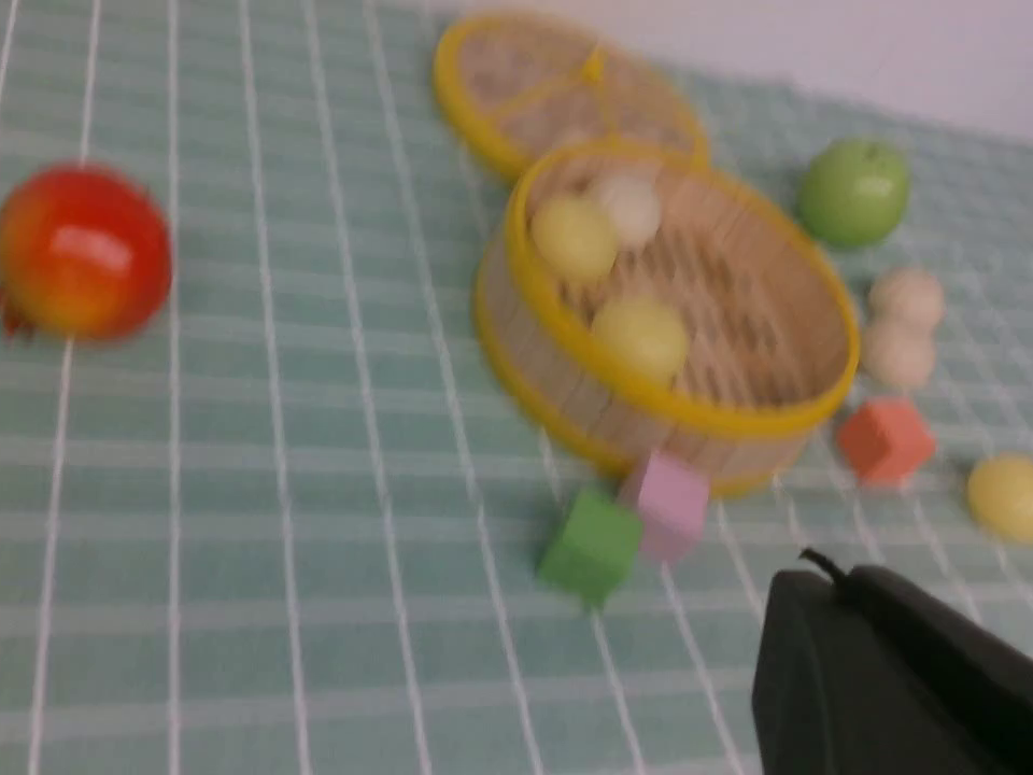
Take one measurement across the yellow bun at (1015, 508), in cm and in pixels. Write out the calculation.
Physical size ≈ 5.4 cm
Opposite edges: (1015, 453), (1015, 540)
Size in pixels = 540 - 453 = 87 px
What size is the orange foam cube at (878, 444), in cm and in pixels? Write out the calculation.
Physical size ≈ 5.1 cm
Opposite edges: (850, 465), (920, 415)
Size in pixels = √((920 - 850)² + (465 - 415)²) = 86 px
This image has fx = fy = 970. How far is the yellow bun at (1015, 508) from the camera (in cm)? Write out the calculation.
Distance from the camera = focal length · physical size / size in pixels = 970 · 5.4 / 87 = 60.2 cm
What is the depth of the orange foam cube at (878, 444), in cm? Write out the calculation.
Distance from the camera = focal length · physical size / size in pixels = 970 · 5.1 / 86 = 57.5 cm
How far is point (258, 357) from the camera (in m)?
0.491
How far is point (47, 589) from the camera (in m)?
0.380
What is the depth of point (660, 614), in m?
0.469
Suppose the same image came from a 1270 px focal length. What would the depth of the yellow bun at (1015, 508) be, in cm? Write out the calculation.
Distance from the camera = focal length · physical size / size in pixels = 1270 · 5.4 / 87 = 78.8 cm
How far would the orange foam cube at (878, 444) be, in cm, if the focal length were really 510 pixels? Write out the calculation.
Distance from the camera = focal length · physical size / size in pixels = 510 · 5.1 / 86 = 30.2 cm
